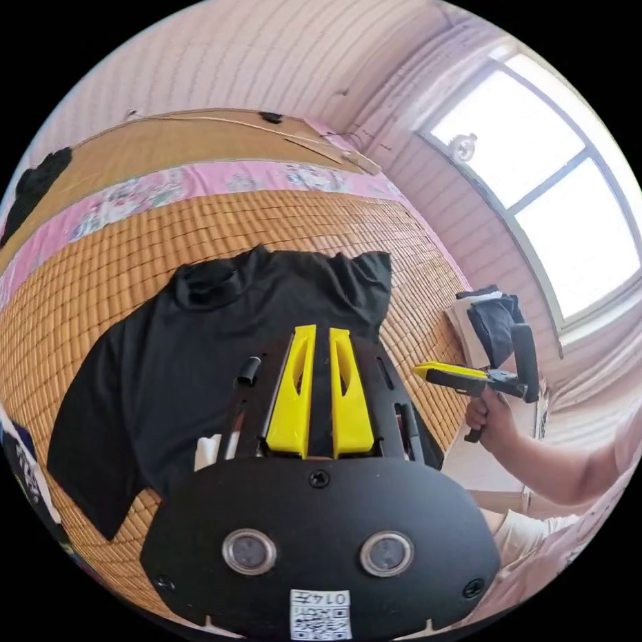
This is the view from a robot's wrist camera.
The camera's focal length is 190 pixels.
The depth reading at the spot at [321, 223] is 562 mm.
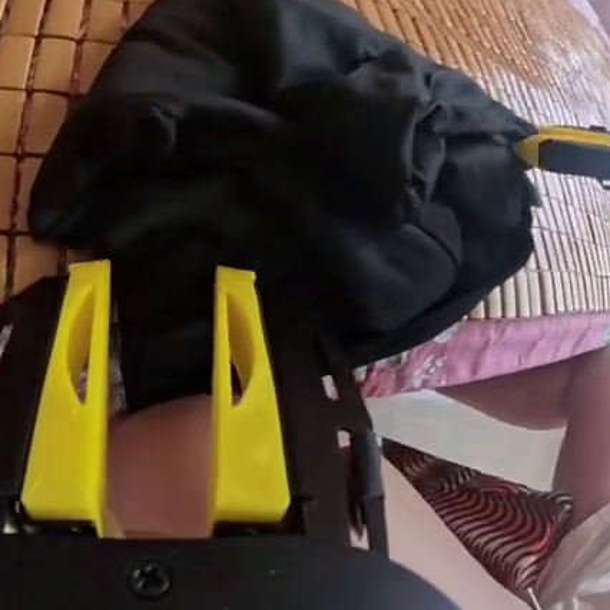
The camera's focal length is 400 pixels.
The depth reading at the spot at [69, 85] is 192 mm.
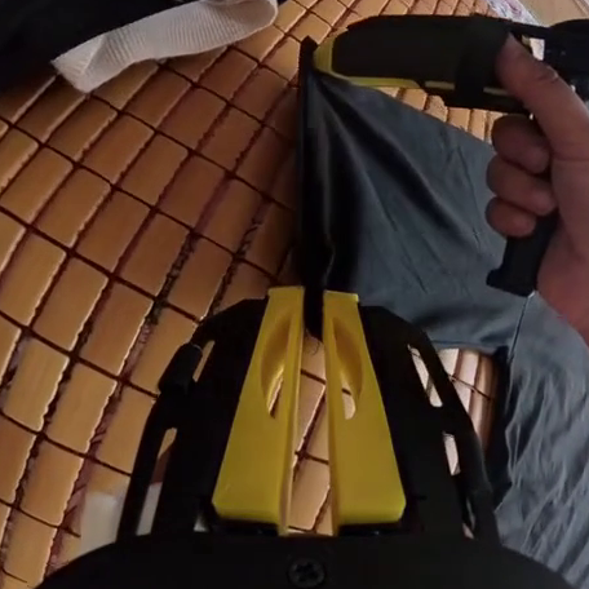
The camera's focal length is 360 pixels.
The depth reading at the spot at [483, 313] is 293 mm.
